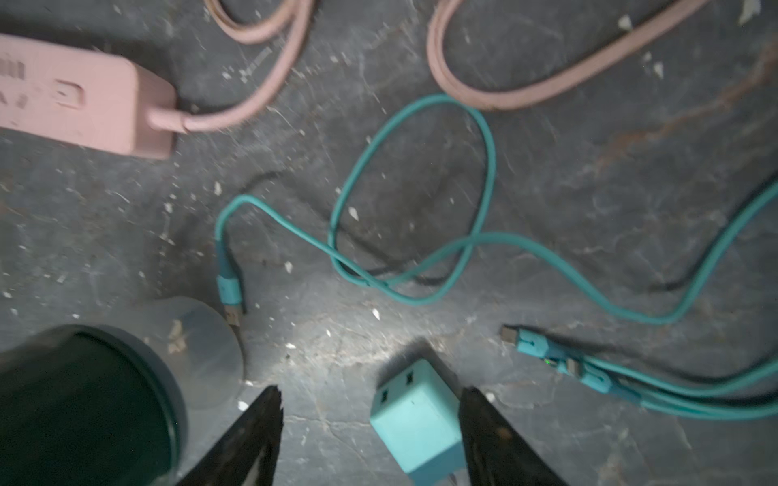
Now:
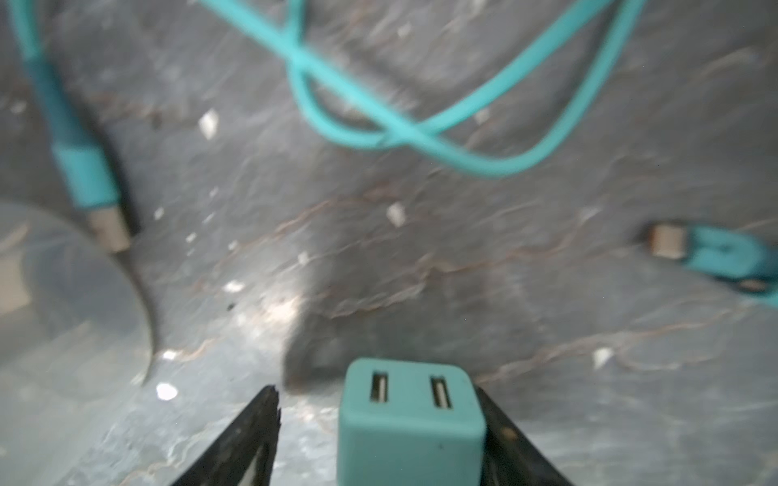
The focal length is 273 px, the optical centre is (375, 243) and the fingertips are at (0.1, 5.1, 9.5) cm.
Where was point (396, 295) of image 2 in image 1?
[376, 356]
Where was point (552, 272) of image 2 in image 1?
[457, 348]
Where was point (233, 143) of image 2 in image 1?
[299, 276]
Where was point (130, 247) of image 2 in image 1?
[241, 322]
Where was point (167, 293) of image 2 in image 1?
[254, 347]
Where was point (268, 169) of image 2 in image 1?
[314, 288]
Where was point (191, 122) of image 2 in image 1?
[280, 265]
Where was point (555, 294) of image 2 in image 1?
[460, 360]
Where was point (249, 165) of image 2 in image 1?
[305, 286]
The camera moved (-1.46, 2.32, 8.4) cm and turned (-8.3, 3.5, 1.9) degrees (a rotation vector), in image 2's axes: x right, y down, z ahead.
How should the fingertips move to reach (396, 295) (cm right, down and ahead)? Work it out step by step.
In image 1: (376, 356)
Lens distortion: small
Without the rotation = (376, 356) rotated by (8.3, -3.5, -1.9) degrees = (363, 312)
Parallax in x = 363 − 396 = -33 px
Pixels from centre = 363 − 375 = -12 px
Depth = (focal length × move right − pixels from centre × move ahead) ÷ parallax = (273 × (-1.46) − (-12) × 8.4) ÷ (-33) = (-398.58 − (-100.8)) ÷ (-33) = -297.78 ÷ (-33) = 9.0 cm
Right of the camera = (x − centre x) × depth ÷ focal length = (396 − 375) × 9.0 ÷ 273 = 0.7 cm
Down from the camera = (y − centre y) × depth ÷ focal length = (295 − 243) × 9.0 ÷ 273 = 1.7 cm
From the fingertips = (right, down, depth) − fingertips = (0.7, 1.7, 9.0) − (0.1, 5.1, 9.5) = (0.6, -3.4, -0.5) cm
Is that point where the fingertips would close? no
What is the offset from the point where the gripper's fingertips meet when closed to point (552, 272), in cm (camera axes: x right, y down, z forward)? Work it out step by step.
In image 1: (457, 348)
Lens distortion: small
Without the rotation = (457, 348) rotated by (8.3, -3.5, -1.9) degrees = (439, 301)
Parallax in x = 439 − 552 = -113 px
Pixels from centre = 439 − 375 = 64 px
Depth = (focal length × move right − pixels from centre × move ahead) ÷ parallax = (273 × (-1.46) − 64 × 8.4) ÷ (-113) = (-398.58 − 537.6) ÷ (-113) = -936.18 ÷ (-113) = 8.3 cm
Right of the camera = (x − centre x) × depth ÷ focal length = (552 − 375) × 8.3 ÷ 273 = 5.4 cm
Down from the camera = (y − centre y) × depth ÷ focal length = (272 − 243) × 8.3 ÷ 273 = 0.9 cm
From the fingertips = (right, down, depth) − fingertips = (5.4, 0.9, 8.3) − (0.1, 5.1, 9.5) = (5.3, -4.2, -1.2) cm
Is that point where the fingertips would close? no
